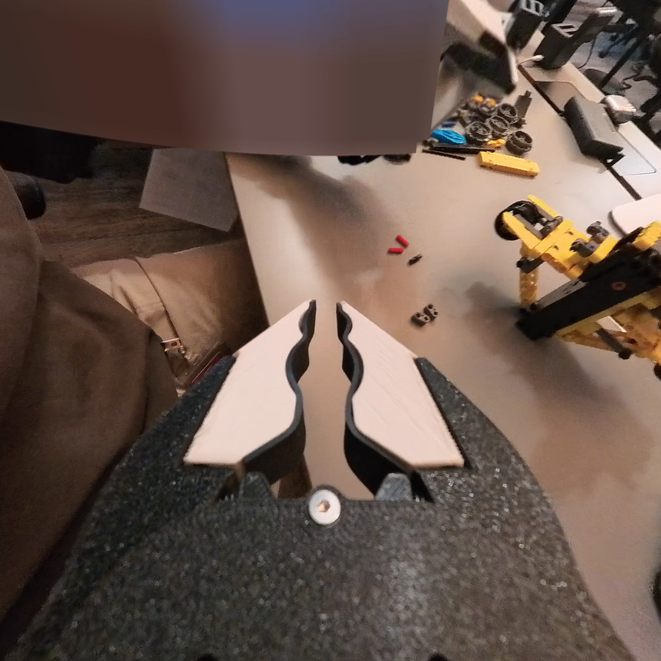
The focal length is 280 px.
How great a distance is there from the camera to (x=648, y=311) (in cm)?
21.3

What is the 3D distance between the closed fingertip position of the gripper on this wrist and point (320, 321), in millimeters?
98

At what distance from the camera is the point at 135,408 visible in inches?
8.33

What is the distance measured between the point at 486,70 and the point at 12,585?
1.251 ft

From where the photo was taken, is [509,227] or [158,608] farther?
[509,227]

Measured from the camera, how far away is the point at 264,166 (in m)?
0.316

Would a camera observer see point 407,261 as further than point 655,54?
No

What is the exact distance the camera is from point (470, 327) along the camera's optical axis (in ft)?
0.909

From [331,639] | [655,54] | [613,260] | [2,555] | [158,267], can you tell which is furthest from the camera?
[655,54]

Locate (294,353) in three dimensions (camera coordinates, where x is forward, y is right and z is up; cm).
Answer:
(9.8, -1.3, -0.8)

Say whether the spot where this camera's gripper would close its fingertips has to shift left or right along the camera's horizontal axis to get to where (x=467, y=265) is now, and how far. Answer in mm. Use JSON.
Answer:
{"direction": "right", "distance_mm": 152}

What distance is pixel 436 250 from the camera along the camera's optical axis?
0.311 meters

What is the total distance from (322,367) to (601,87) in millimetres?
3635

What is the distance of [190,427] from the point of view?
0.233ft

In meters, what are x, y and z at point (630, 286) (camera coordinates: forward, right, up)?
(0.204, 0.220, 0.032)

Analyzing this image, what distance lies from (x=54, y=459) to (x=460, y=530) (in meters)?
0.216

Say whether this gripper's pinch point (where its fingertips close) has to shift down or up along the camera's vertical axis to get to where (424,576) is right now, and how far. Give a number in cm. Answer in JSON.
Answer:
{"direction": "down", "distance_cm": 5.3}

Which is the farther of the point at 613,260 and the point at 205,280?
the point at 205,280

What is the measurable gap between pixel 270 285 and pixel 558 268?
247 mm

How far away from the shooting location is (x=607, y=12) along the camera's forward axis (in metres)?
0.487

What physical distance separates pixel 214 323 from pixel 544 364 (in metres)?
0.366

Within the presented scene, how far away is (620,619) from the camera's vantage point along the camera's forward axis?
197 millimetres

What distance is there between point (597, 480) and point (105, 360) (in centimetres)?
41.2

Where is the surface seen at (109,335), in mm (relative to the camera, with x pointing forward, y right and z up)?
(227, -181, -4)

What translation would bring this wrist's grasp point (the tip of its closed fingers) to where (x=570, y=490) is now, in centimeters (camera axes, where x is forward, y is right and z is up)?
(7.6, 19.8, -14.6)

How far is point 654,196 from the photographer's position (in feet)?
1.413

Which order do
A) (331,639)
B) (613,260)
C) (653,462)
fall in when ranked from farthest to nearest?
(653,462)
(613,260)
(331,639)
